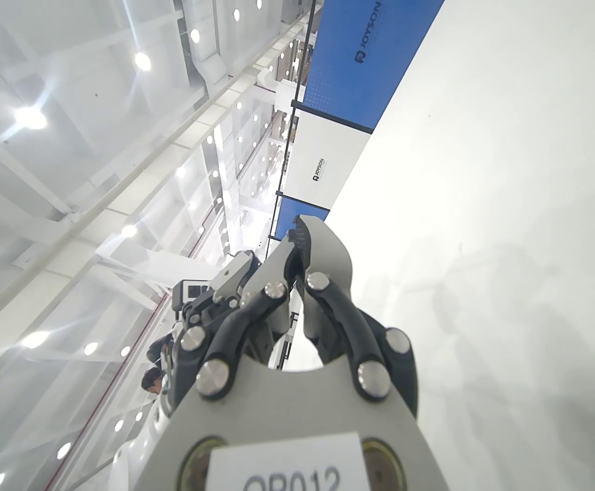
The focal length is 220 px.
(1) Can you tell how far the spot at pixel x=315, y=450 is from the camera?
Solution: 1.8 in
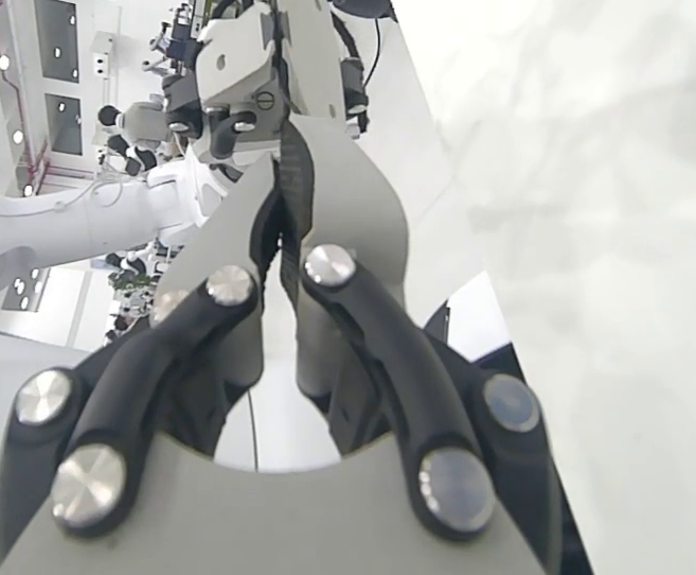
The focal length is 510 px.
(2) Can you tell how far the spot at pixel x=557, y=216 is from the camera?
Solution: 10.8 in
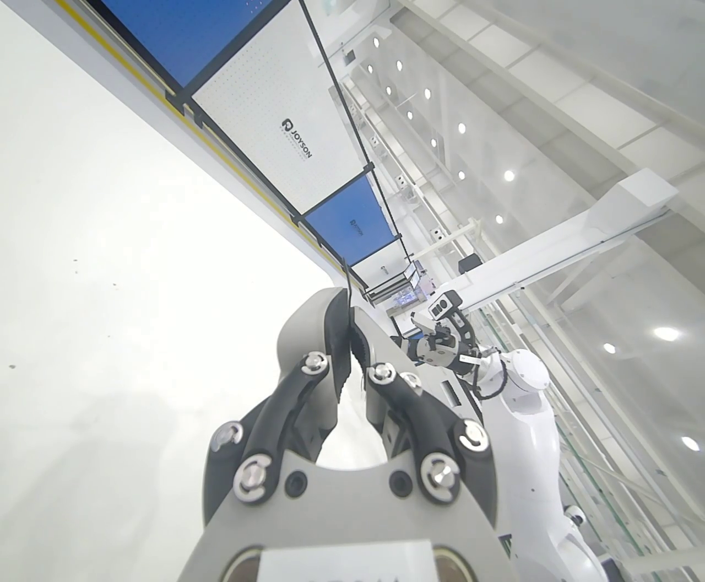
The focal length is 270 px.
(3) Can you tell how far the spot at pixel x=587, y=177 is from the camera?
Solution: 131.5 in
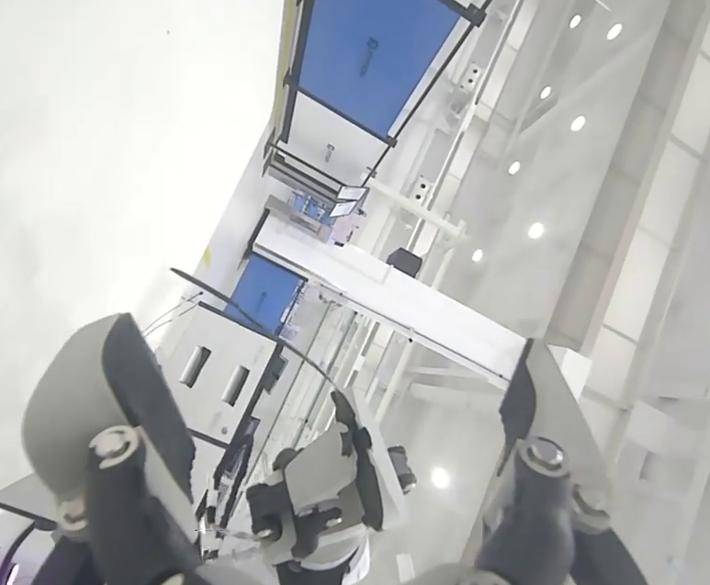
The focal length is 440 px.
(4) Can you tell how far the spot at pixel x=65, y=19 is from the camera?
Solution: 7.7 in
